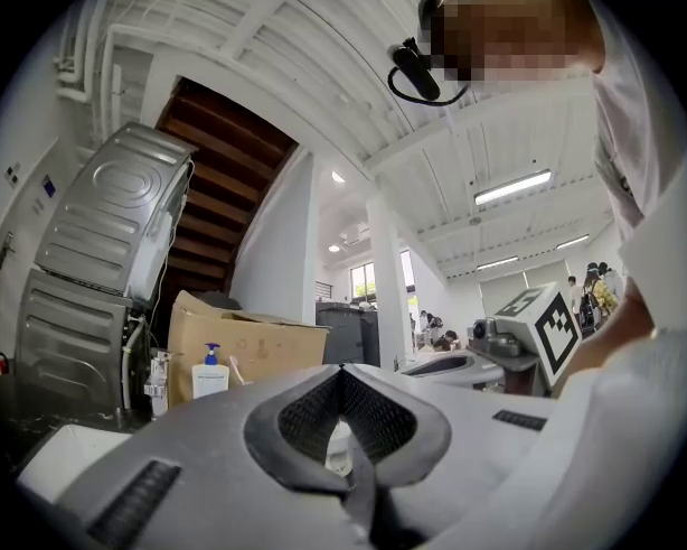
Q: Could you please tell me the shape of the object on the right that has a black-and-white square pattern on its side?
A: It is shaped like a cube.
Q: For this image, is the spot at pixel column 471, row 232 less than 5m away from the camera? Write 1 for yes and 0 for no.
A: 1
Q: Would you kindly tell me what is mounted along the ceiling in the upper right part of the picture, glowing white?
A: It is a long, bright ceiling light.
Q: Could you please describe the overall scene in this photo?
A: This is a wide, fisheye view of a white-walled indoor space, with a dark gripper in the foreground. Two stacked metallic machines and the underside of a brown staircase are on the left, while a person with a blurred face leans in from the upper right. More people can be seen in the background on the right.
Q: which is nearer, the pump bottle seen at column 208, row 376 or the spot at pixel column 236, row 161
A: The pump bottle seen at column 208, row 376 is closest.
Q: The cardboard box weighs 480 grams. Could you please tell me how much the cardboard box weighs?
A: The cardboard box weighs 480 grams.
